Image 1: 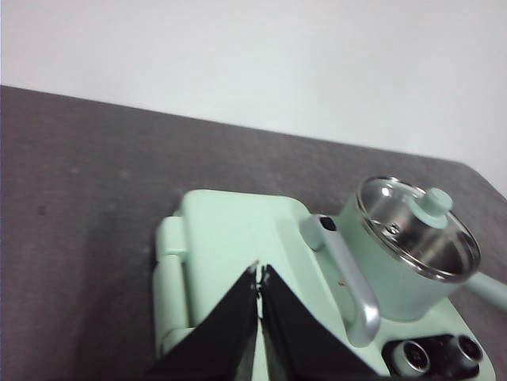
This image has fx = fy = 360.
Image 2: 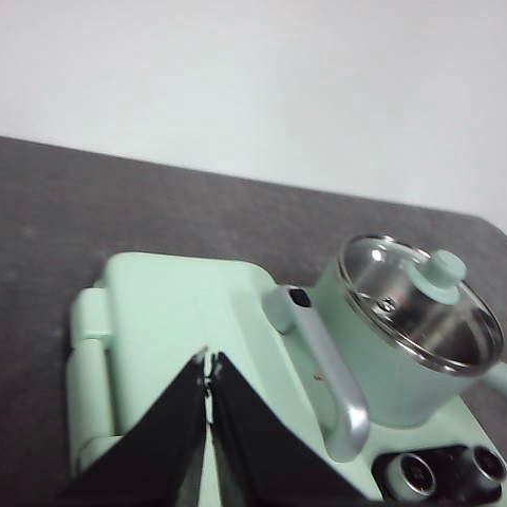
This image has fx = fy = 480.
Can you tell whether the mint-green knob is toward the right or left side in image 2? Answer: Right
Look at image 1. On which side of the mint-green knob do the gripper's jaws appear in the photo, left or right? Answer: Left
